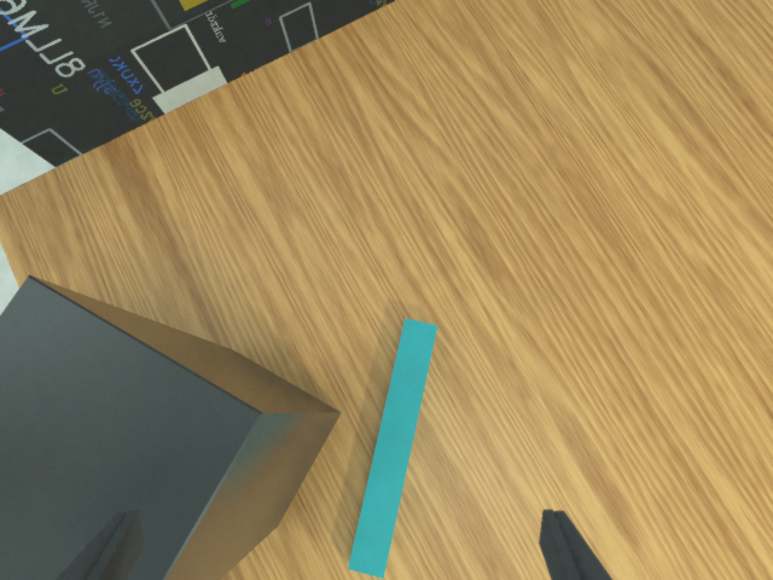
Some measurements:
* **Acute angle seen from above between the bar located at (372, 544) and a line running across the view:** 77°
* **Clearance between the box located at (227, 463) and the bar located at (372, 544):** 0.033 m
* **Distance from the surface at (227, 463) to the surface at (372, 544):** 0.258 m
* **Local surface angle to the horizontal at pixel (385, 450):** 0°
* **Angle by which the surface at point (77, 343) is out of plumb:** 90°
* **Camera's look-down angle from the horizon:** 77°
